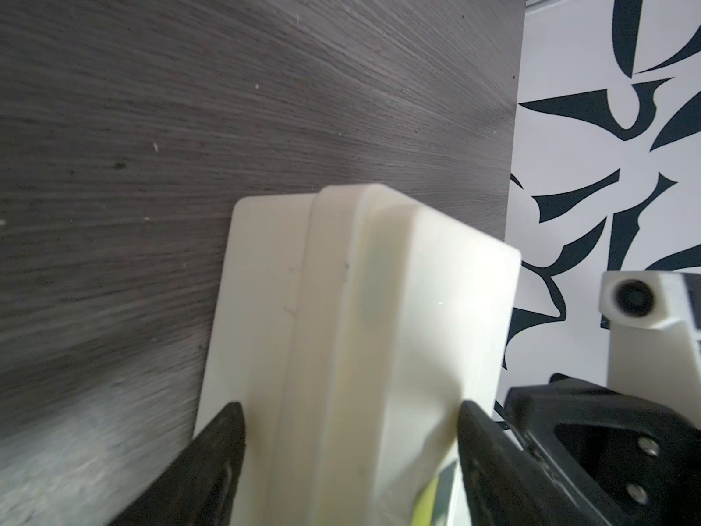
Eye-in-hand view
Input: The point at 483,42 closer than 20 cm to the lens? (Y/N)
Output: N.
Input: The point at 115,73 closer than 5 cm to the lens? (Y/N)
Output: N.
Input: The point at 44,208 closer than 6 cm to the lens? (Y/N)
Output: N.
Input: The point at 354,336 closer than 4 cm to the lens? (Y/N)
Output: N.
